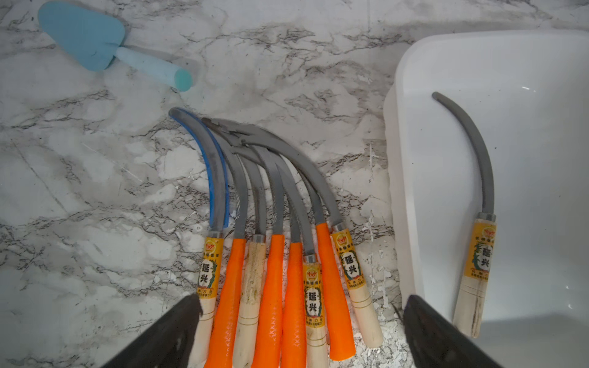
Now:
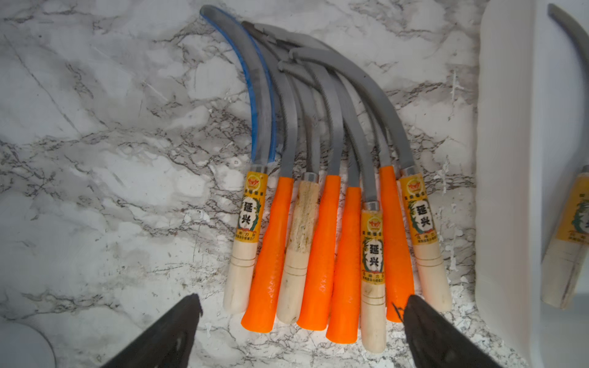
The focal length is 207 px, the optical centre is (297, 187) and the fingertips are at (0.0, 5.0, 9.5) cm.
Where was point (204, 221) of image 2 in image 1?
[171, 281]
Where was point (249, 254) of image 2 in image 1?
[208, 308]
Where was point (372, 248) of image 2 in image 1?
[311, 295]
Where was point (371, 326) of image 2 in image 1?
[314, 365]
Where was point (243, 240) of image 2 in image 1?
[201, 297]
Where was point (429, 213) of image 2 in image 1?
[355, 262]
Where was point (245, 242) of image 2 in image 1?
[203, 298]
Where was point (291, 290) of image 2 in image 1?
[243, 339]
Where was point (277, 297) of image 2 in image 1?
[233, 346]
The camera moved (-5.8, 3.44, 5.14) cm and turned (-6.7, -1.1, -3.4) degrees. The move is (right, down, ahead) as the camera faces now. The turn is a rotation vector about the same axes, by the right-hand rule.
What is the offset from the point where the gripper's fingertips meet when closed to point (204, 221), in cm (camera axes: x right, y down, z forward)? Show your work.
Same point in image 1: (171, 281)
Lens distortion: small
With the camera's turn undone = (171, 281) rotated by (6.7, 1.1, 3.4) degrees = (177, 245)
Disparity in x = 177 - 204 = -27 px
Pixels from centre = 177 - 297 = -120 px
Depth = (focal length * move right - pixels from centre * move ahead) / disparity = (207 * (-5.8) - (-120) * 5.14) / (-27) = (-1200.6 - (-616.8)) / (-27) = -583.8 / (-27) = 21.6 cm
Right of the camera = (x - centre x) * depth / focal length = (204 - 297) * 21.6 / 207 = -9.7 cm
Down from the camera = (y - centre y) * depth / focal length = (221 - 187) * 21.6 / 207 = 3.5 cm
Offset = (right, down, depth) - fingertips = (-9.7, 3.5, 21.6) - (0.0, 5.0, 9.5) = (-9.7, -1.5, 12.1) cm
If I closed now, would that point be between the fingertips? no
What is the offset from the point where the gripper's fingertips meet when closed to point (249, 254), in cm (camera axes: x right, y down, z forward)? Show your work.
Same point in image 1: (208, 308)
Lens distortion: small
With the camera's turn undone = (208, 308) rotated by (6.7, 1.1, 3.4) degrees = (212, 272)
Disparity in x = 212 - 249 = -37 px
Pixels from centre = 212 - 297 = -85 px
Depth = (focal length * move right - pixels from centre * move ahead) / disparity = (207 * (-5.8) - (-85) * 5.14) / (-37) = (-1200.6 - (-436.9)) / (-37) = -763.7 / (-37) = 20.6 cm
Right of the camera ≈ -4.7 cm
Down from the camera ≈ 6.2 cm
Offset = (right, down, depth) - fingertips = (-4.7, 6.2, 20.6) - (0.0, 5.0, 9.5) = (-4.7, 1.2, 11.1) cm
If I closed now, would that point be between the fingertips? no
